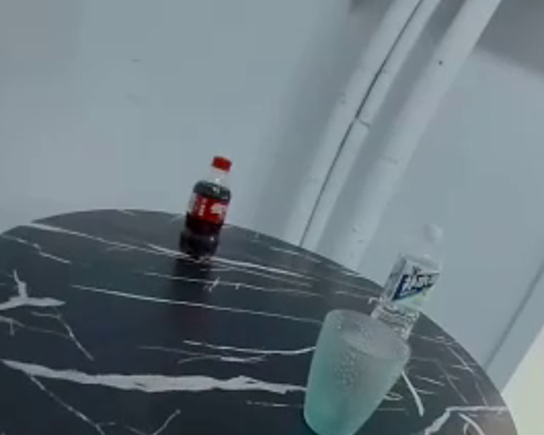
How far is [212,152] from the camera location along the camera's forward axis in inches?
40.13

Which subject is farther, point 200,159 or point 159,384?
point 200,159

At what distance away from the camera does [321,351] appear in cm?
22.7

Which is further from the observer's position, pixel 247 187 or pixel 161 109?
pixel 247 187

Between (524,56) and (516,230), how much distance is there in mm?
600

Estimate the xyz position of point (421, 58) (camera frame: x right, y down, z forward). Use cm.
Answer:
(36.6, -46.8, 80.8)

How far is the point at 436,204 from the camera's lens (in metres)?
0.895

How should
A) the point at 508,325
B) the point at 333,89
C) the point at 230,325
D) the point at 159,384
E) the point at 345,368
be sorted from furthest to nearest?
the point at 333,89, the point at 508,325, the point at 230,325, the point at 159,384, the point at 345,368

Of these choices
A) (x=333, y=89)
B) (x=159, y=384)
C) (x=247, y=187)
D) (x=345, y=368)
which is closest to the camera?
(x=345, y=368)

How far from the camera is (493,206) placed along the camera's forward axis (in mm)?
807

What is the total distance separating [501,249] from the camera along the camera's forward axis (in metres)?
0.783

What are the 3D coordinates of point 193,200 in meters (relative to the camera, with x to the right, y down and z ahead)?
(-0.120, -0.028, 0.530)

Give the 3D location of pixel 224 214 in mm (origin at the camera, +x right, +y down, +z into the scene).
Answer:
(-76, -6, 548)

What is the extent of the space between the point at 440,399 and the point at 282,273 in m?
0.370

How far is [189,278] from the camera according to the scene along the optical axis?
468 mm

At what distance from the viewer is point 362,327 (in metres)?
0.246

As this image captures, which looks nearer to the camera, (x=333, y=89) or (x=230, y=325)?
(x=230, y=325)

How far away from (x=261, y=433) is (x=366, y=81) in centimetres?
89.8

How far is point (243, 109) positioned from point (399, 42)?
49.0 centimetres

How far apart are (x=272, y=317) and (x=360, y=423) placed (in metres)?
0.217

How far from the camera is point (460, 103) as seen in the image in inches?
35.29

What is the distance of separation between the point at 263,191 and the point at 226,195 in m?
0.683

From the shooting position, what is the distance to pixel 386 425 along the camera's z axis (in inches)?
9.67
